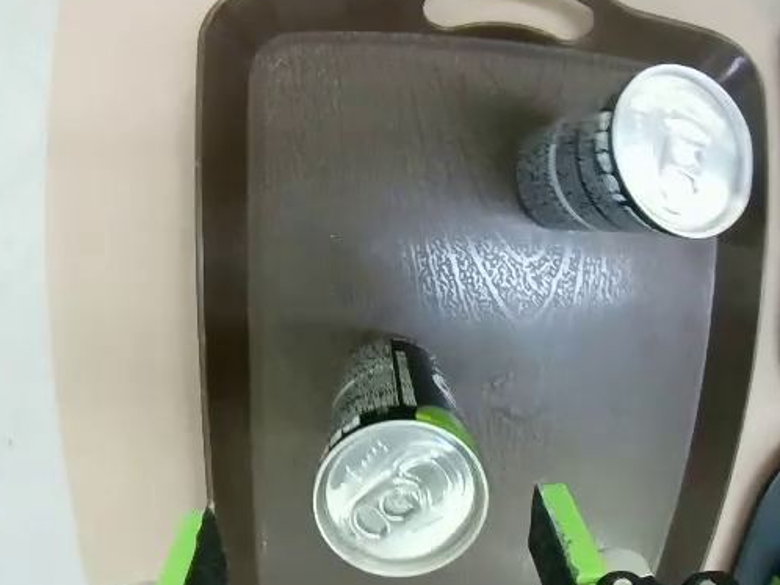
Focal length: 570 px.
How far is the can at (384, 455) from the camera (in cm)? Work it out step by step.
Real span ≈ 4.8 cm
Opposite edges: (327, 442), (484, 478)
Span in the image = √((484 − 327)² + (478 − 442)²) = 161 px
Distance = focal length × real span ÷ span in the image = 570 × 4.8 ÷ 161 = 17.0 cm
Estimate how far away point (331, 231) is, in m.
0.26
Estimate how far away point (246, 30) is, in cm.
23.3
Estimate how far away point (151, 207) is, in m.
0.27
